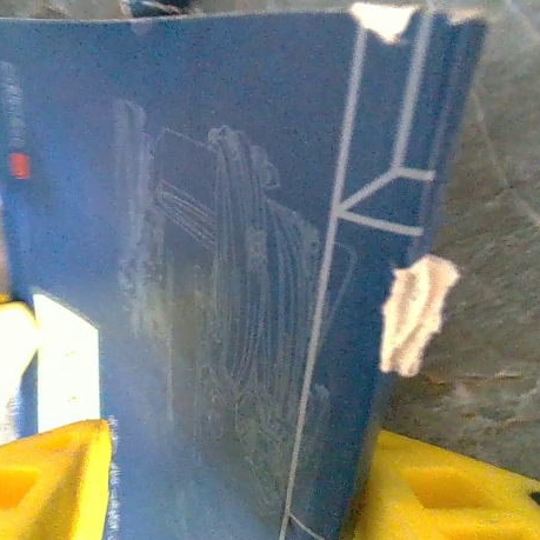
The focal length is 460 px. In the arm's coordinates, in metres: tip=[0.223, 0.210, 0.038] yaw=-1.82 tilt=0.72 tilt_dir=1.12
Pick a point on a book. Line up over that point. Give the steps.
Book: at (212, 261)
Going straight down, the gripper lands at: (218, 442)
Error right in the image ≈ -0.001 m
Error up in the image ≈ 0.038 m
Image right, in the arm's axes = (cos(yaw), sin(yaw)) = (cos(-1.82), sin(-1.82)) = (-0.247, -0.969)
Image up, in the arm's axes = (-sin(yaw), cos(yaw)) = (0.969, -0.247)
Move = error right · image right + error up · image up = -0.001 · (-0.247, -0.969) + 0.038 · (0.969, -0.247) = (0.037, -0.008) m
Target = tip + move = (0.223, 0.210) + (0.037, -0.008) = (0.260, 0.202) m
Length of the move = √(0.037² + (-0.008)²) = 0.038 m
Lined up already (within 0.02 m)? 0.038 ≥ 0.02, so no
